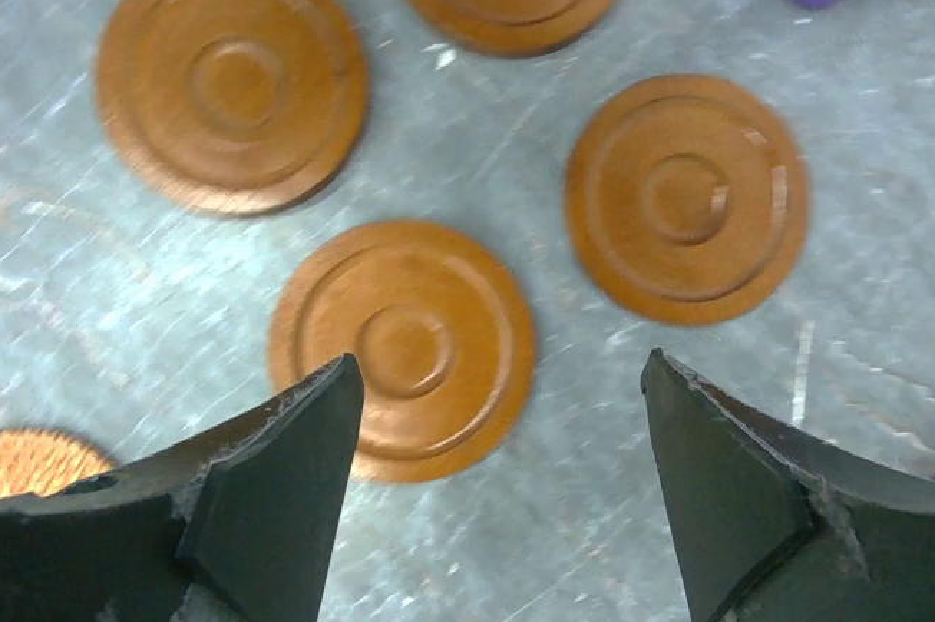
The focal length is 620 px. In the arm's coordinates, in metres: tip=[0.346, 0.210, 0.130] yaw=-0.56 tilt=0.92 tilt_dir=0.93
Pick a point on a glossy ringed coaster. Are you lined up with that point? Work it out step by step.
Glossy ringed coaster: at (399, 295)
Where the gripper would land, going straight down: (478, 346)
Gap right in the picture ~ -0.034 m
Gap up in the picture ~ 0.021 m
Picture right, in the arm's axes = (cos(yaw), sin(yaw)) = (cos(-0.56), sin(-0.56)) = (0.847, -0.531)
Picture up, in the arm's axes = (-sin(yaw), cos(yaw)) = (0.531, 0.847)
Move = gap right * picture right + gap up * picture up = -0.034 * (0.847, -0.531) + 0.021 * (0.531, 0.847) = (-0.018, 0.036) m
Goal = tip + move = (0.346, 0.210) + (-0.018, 0.036) = (0.328, 0.246) m
Distance to move = sqrt((-0.018)**2 + 0.036**2) = 0.040 m
Lined up (within 0.02 m)? 0.040 >= 0.02, so no
